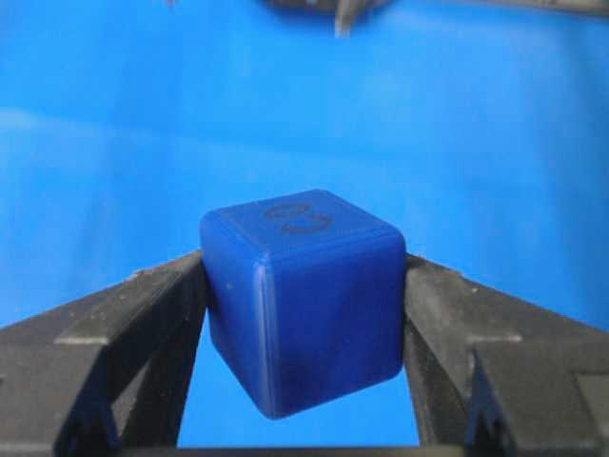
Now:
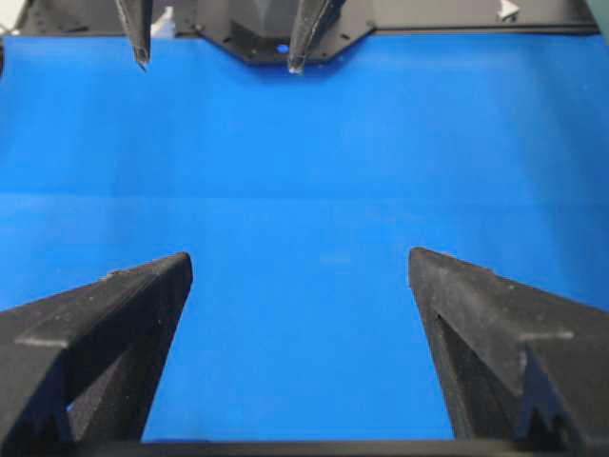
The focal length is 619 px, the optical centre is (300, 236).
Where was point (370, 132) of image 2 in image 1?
[391, 94]
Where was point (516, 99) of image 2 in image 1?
[545, 81]
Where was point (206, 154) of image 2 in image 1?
[217, 93]
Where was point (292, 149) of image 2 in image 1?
[308, 100]
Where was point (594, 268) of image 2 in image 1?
[601, 268]
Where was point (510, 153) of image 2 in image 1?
[532, 137]
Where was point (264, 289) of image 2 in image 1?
hidden
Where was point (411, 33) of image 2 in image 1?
out of view
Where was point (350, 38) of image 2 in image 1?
out of view
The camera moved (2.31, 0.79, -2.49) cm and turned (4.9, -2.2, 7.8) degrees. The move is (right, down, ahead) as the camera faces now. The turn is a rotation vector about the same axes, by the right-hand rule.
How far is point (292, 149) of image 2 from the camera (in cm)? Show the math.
Match in image 1: (308, 100)
Lens distortion: small
Corrected for the turn = (308, 100) rotated by (-4.9, 2.2, -7.8) degrees = (317, 153)
Disparity in x = 317 - 292 = 25 px
Pixels from centre = 317 - 300 = 17 px
Depth = (focal length × move right - pixels from centre × move ahead) / disparity = (619 × 2.31 - 17 × (-2.49)) / 25 = (1429.89 - (-42.33)) / 25 = 1472.22 / 25 = 58.9 cm
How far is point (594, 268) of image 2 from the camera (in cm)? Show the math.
Match in image 1: (601, 268)
Lens distortion: small
Corrected for the turn = (601, 268) rotated by (-4.9, 2.2, -7.8) degrees = (638, 278)
Disparity in x = 638 - 594 = 44 px
Pixels from centre = 638 - 300 = 338 px
Depth = (focal length × move right - pixels from centre × move ahead) / disparity = (619 × 2.31 - 338 × (-2.49)) / 44 = (1429.89 - (-841.62)) / 44 = 2271.51 / 44 = 51.6 cm
